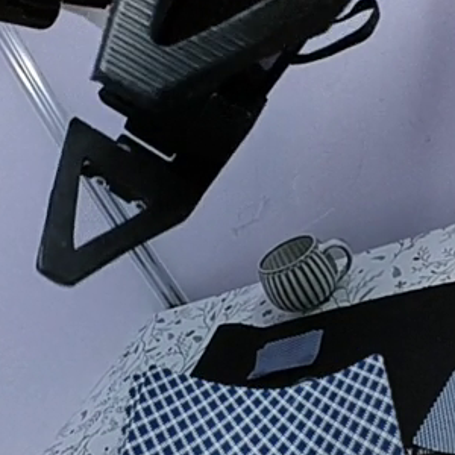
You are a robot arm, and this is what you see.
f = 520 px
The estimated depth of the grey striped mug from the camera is 65.7 cm.
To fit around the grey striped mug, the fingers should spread 12.7 cm.
